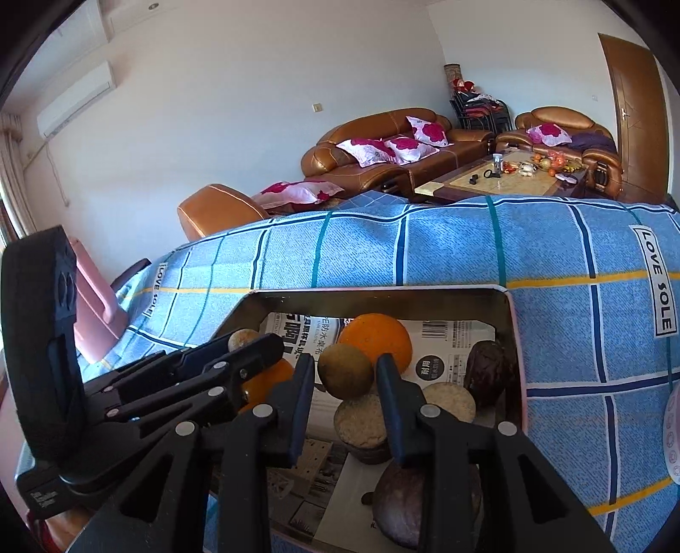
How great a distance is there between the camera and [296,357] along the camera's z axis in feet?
0.66

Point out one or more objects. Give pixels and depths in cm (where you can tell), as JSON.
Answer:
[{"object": "kiwi", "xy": [345, 370], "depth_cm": 10.7}, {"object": "pink jug", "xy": [96, 302]}]

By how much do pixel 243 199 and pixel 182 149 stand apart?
4.384 ft

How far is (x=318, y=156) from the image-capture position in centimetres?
211.1

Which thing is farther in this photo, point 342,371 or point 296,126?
point 296,126

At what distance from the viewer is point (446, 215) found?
197 mm

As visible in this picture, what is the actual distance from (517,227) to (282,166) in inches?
96.50

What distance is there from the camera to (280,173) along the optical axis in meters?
2.24

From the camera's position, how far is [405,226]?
0.21m

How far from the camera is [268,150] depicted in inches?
81.83

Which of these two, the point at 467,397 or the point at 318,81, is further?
the point at 318,81

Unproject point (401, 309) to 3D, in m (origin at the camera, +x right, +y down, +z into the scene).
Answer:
(0.040, 0.011, 0.176)

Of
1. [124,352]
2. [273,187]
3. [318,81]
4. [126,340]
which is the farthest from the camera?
[318,81]

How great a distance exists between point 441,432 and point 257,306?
0.619ft

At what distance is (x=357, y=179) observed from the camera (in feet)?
5.73

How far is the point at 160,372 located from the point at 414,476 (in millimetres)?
153

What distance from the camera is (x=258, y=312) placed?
0.22m

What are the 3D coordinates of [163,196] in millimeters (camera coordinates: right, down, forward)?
(-1515, -814, 1713)
